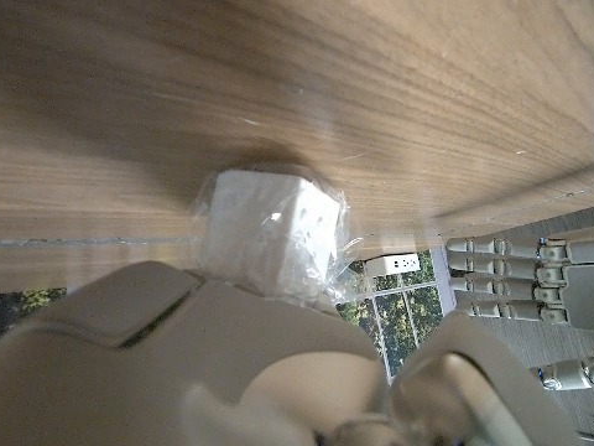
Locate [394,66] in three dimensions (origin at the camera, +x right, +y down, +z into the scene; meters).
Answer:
(0.022, -0.033, 0.062)

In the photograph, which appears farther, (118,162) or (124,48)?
(118,162)

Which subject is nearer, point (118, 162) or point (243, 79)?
point (243, 79)

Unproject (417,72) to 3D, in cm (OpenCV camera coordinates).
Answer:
(2.9, -3.3, 6.4)

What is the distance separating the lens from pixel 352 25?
5.2 centimetres

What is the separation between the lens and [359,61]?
5.9 centimetres

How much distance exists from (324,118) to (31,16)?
0.180 ft

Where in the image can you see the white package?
(269,236)

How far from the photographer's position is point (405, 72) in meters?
0.064

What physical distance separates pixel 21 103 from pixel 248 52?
0.046 m

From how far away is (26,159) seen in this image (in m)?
0.079

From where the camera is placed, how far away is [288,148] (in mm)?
84

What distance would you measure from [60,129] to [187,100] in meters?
0.030

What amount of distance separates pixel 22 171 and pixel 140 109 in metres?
0.042

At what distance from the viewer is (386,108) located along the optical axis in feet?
0.246

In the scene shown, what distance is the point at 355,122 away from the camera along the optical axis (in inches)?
3.10

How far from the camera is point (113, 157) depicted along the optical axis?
82 mm
